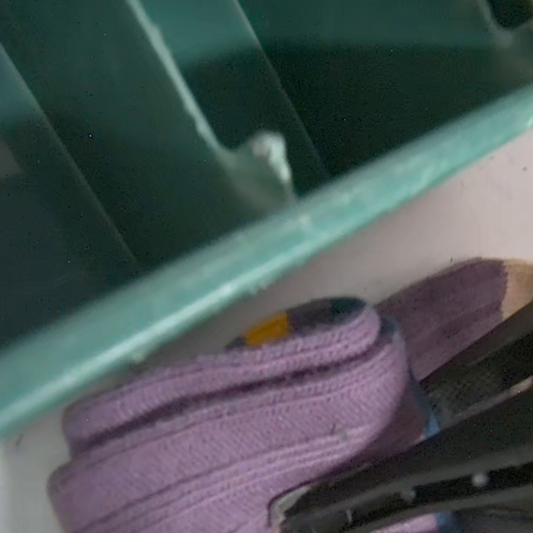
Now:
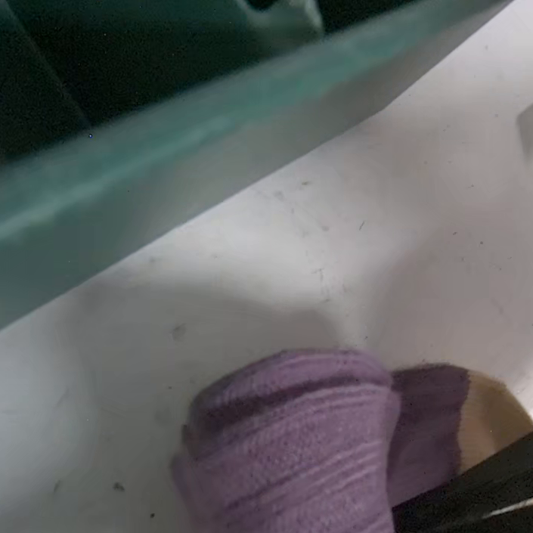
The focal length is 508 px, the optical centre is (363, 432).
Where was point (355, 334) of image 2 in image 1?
[367, 277]
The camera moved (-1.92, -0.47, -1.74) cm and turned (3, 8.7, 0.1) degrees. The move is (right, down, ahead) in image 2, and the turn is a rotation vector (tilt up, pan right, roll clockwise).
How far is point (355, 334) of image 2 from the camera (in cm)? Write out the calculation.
In image 1: (367, 277)
Lens distortion: small, but non-square pixels can throw off triangulation
Estimated depth ~ 16.7 cm
